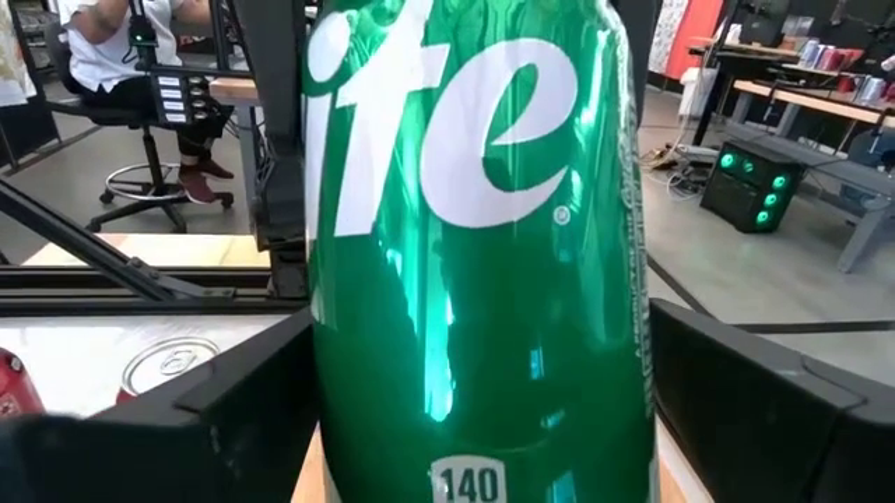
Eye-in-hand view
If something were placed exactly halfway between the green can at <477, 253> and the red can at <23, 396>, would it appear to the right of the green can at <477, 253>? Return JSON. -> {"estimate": "no"}
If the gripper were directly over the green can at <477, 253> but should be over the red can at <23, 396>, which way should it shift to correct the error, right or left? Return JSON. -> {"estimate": "left"}
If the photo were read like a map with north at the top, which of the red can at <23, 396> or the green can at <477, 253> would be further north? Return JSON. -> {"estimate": "the green can"}
